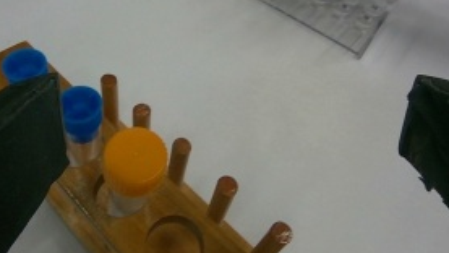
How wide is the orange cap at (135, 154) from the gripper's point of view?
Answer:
2.0 cm.
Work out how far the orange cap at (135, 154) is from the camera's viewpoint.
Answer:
11.4 cm.
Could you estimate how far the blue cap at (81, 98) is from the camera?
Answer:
13.1 cm.
